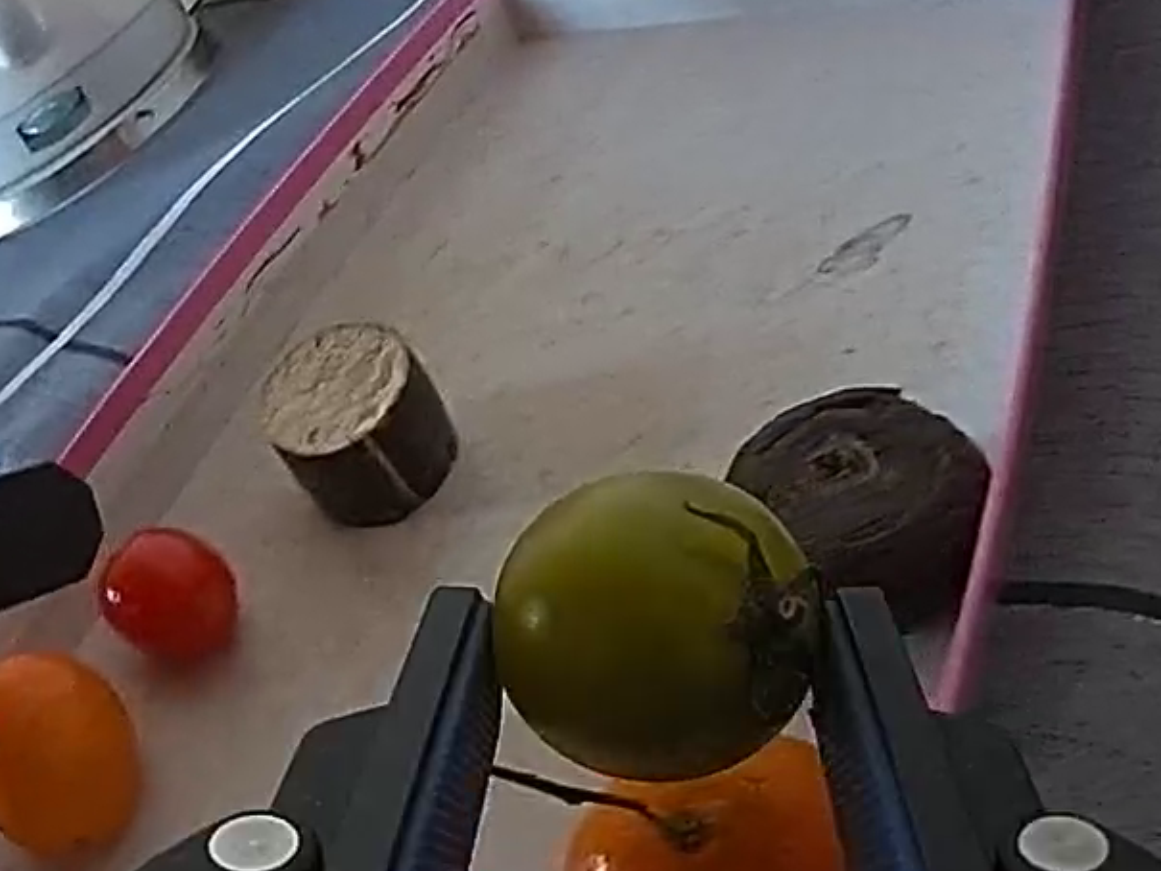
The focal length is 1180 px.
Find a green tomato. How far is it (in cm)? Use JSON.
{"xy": [653, 597], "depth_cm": 10.5}
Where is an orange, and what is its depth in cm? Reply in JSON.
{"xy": [56, 772], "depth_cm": 17.3}
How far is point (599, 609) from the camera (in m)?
0.106
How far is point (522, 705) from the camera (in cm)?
11.1
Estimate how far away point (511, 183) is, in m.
0.311
